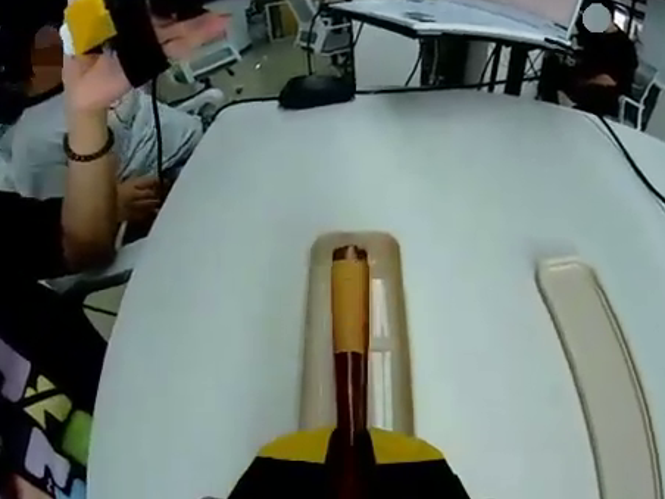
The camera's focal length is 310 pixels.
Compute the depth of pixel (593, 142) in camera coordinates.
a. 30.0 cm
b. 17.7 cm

a.

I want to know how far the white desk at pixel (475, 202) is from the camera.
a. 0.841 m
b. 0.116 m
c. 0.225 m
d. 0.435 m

c.

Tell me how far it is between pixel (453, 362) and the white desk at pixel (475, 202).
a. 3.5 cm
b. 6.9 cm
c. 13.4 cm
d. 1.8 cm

c.

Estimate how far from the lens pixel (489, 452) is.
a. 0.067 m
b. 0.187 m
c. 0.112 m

c.

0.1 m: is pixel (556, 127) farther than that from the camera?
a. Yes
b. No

a.

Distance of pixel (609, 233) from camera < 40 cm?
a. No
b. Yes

b.

